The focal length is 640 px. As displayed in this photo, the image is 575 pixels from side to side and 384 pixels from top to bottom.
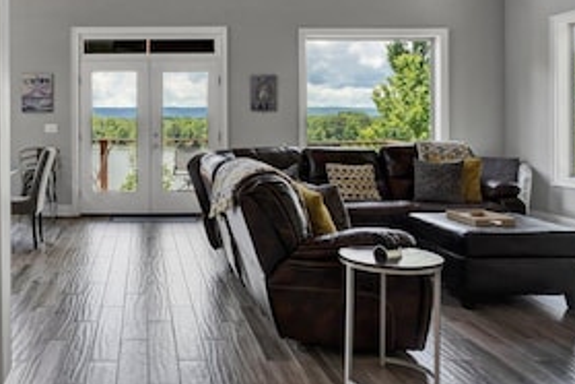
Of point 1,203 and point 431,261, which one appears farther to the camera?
point 431,261

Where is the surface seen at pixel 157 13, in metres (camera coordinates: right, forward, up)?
(-1.63, 7.79, 2.26)

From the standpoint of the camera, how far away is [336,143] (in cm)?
848

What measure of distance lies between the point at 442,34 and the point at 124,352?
6492 millimetres

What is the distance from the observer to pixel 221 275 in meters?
5.22

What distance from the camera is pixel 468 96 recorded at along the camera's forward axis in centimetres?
874

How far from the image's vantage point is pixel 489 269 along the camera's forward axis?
458cm

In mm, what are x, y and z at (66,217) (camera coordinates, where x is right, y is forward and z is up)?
(-2762, 7751, -341)

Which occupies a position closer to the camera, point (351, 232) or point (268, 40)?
point (351, 232)

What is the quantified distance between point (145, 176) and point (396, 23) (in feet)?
12.3

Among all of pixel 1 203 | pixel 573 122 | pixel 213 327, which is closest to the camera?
pixel 1 203

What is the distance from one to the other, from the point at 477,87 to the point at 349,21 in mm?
1813

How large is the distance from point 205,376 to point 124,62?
546 cm

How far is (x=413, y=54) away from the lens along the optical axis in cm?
865

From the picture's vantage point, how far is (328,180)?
6796 mm

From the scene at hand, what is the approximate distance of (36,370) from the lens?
10.4 feet

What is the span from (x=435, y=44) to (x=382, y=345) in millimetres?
5912

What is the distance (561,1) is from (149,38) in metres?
4.67

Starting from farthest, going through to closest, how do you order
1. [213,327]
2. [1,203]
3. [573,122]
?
[573,122] > [213,327] > [1,203]

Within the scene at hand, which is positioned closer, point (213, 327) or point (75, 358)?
point (75, 358)

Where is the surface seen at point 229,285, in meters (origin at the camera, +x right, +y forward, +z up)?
(-0.46, 4.93, -0.69)

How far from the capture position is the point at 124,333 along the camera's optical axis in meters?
3.77

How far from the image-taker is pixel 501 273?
4.59 meters
